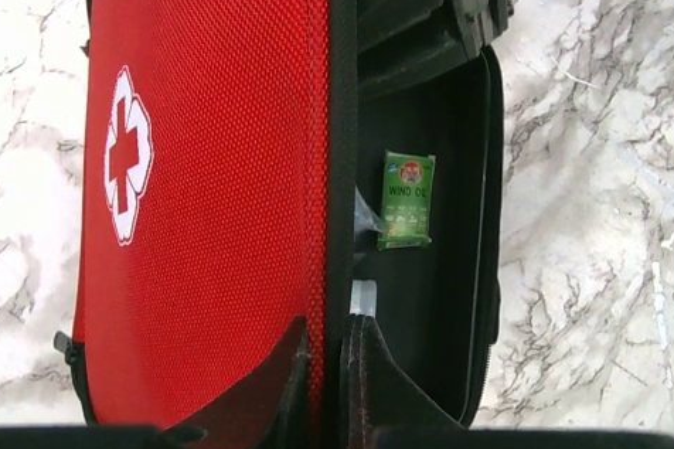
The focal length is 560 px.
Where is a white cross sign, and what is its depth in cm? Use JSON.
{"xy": [126, 157], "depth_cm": 19.8}
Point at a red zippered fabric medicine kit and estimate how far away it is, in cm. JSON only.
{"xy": [228, 85], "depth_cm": 14.9}
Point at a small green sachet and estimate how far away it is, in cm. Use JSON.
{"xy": [407, 199], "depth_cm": 36.4}
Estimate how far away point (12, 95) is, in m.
0.39
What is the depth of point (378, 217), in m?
0.36
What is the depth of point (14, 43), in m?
0.40
